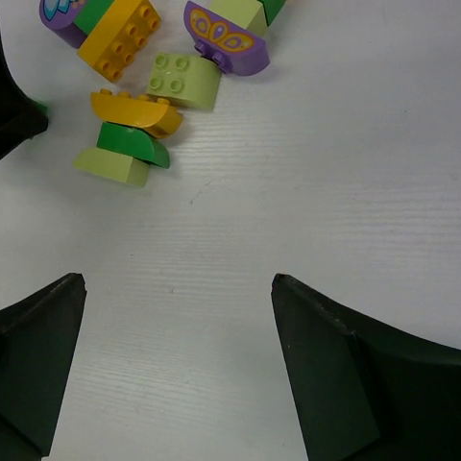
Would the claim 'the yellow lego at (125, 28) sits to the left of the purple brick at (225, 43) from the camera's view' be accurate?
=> yes
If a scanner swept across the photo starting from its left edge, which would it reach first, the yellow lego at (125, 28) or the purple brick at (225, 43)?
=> the yellow lego
